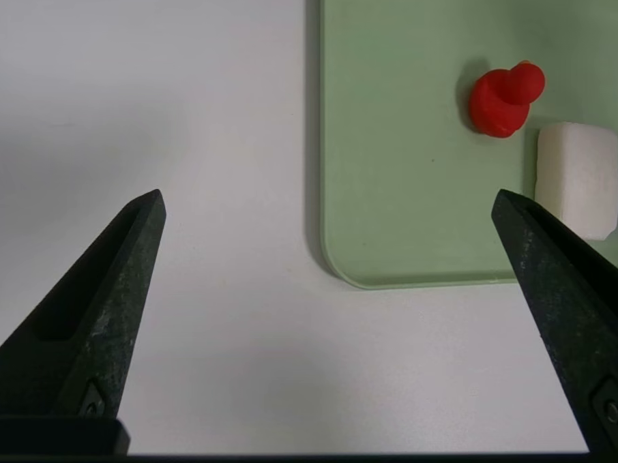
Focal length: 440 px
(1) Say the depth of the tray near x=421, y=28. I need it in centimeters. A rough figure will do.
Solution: Roughly 31 centimeters from the viewpoint.
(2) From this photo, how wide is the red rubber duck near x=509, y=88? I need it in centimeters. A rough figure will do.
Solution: Maybe 4 centimeters.
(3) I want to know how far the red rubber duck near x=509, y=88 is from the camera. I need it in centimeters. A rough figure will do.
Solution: 29 centimeters from the camera.
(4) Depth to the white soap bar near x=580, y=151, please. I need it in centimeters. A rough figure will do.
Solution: I'd say 32 centimeters.
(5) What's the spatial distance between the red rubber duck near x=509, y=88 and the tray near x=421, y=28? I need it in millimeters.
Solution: Somewhere around 74 millimeters.
